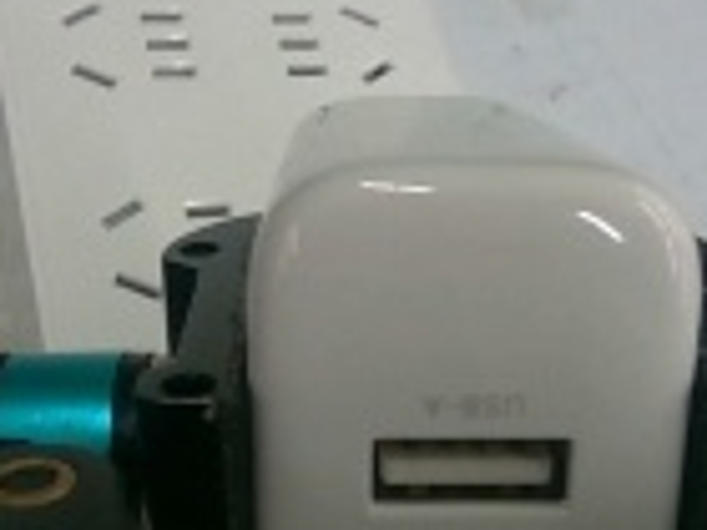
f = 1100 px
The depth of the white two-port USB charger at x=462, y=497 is 82 mm.
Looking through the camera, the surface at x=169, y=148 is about 189 mm away.
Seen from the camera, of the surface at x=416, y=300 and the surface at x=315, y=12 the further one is the surface at x=315, y=12.
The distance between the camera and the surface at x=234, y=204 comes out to 187 mm.
